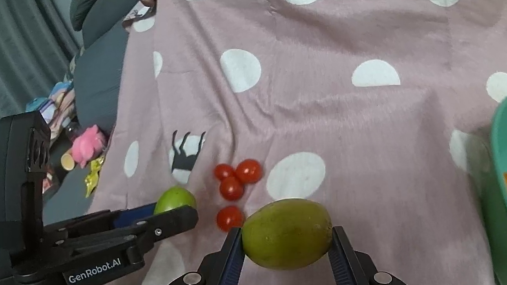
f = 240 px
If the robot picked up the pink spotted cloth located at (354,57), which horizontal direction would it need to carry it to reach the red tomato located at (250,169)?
left
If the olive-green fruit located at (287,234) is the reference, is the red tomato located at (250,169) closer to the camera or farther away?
farther
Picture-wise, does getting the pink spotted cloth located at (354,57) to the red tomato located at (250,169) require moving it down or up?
down
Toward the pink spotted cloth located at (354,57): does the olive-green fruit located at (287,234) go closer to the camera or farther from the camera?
farther
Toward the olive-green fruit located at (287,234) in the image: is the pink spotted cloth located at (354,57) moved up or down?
down
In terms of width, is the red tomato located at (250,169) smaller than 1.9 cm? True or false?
false
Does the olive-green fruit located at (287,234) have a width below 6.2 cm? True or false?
true
